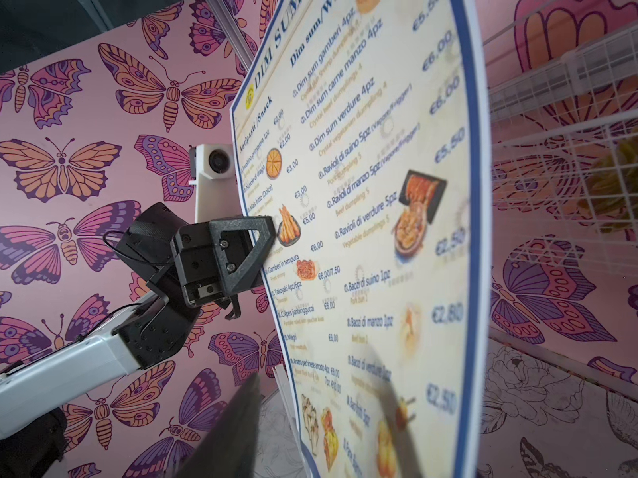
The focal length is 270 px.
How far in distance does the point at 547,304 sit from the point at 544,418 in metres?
0.149

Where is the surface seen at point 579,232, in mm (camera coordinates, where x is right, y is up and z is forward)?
(315, 7, 318)

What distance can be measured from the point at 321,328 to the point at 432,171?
0.129m

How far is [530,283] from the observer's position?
41.7 cm

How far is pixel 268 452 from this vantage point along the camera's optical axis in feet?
1.972

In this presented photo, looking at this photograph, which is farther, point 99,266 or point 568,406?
point 99,266

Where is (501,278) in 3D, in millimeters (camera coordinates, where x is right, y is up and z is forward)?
(316, -63, 461)

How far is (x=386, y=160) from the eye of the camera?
0.103m

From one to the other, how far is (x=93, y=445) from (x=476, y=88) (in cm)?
99.3

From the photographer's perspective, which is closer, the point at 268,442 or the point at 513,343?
the point at 513,343

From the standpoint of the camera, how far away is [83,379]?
302 millimetres

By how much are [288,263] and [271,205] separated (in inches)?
1.75

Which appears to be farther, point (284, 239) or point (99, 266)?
point (99, 266)

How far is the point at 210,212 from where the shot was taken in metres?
0.280

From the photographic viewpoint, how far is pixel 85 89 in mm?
637

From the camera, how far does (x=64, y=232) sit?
25.17 inches

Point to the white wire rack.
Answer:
[611,137]

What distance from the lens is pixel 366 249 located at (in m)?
0.123
